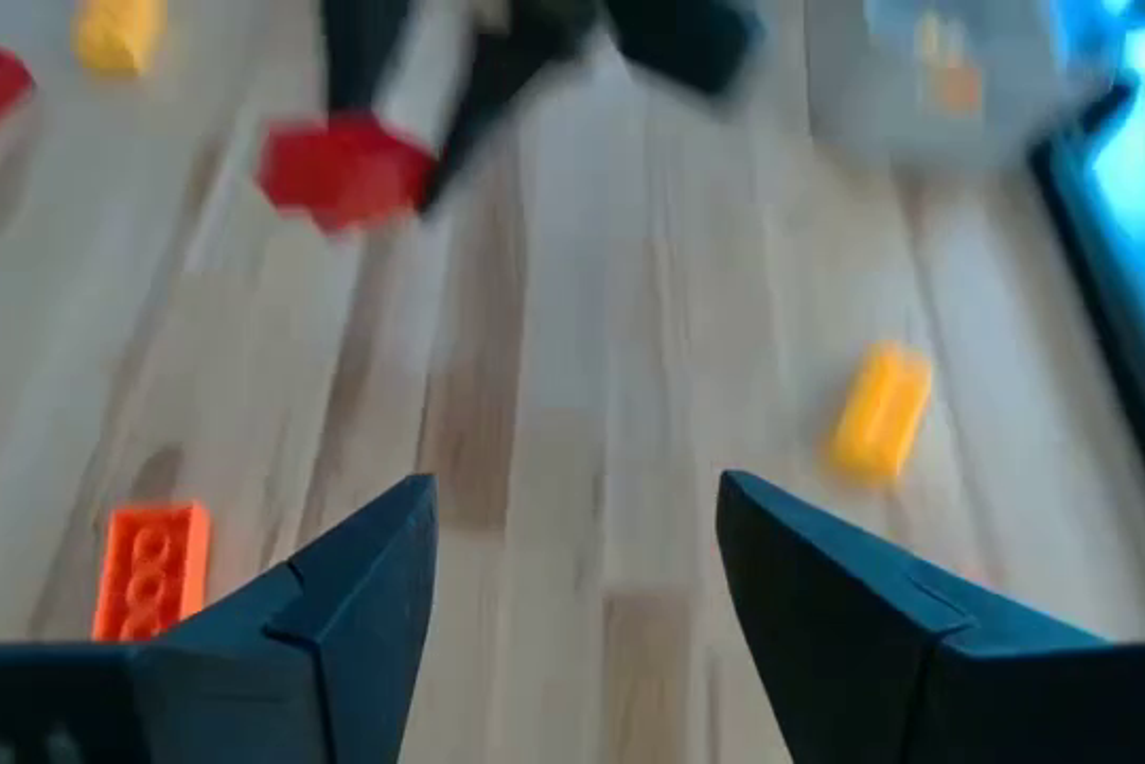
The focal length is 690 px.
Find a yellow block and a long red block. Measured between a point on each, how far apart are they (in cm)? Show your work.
Yellow block: pixel (881, 417), depth ≈ 32.4 cm
Long red block: pixel (333, 151), depth ≈ 19.2 cm
Gap across the image ≈ 23.7 cm
Depth gap = 32.4 - 19.2 = 13.2 cm
Straight-line distance = sqrt(gap across the image^2 + depth gap^2) = sqrt(23.7^2 + 13.2^2) = 27.1 cm
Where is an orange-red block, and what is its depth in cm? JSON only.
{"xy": [151, 595], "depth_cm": 26.1}
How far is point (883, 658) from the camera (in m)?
0.07
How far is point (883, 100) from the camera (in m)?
0.40
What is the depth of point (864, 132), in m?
0.42
